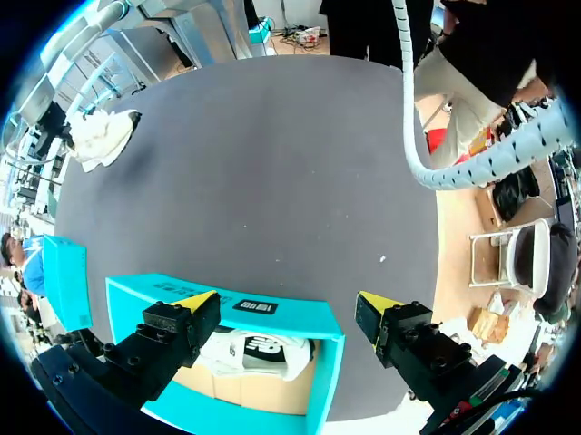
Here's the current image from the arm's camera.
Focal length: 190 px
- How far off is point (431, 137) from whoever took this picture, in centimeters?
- Point (431, 137) sits about 105.1 cm away.
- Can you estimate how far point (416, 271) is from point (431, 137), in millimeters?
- I'd say 1346 mm.
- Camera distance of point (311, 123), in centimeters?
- The camera is 36.4 cm from point (311, 123).
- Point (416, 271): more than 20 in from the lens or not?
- Nope
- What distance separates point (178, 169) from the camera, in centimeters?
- I'd estimate 37.4 cm.
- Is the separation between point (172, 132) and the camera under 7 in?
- Nope
